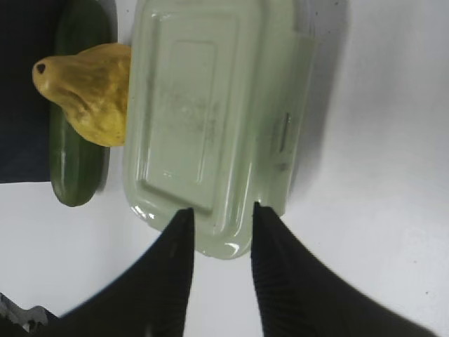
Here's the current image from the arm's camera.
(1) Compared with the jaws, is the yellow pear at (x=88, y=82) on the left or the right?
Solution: Left
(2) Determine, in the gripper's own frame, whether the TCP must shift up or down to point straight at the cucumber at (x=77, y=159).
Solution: Down
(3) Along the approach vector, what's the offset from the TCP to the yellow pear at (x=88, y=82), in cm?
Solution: 12.8 centimeters
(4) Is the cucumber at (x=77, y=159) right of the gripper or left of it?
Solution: Left
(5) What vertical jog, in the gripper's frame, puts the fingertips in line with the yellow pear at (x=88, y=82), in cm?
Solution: Up 2.3 centimeters
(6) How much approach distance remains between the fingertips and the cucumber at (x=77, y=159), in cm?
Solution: 16.6 centimeters
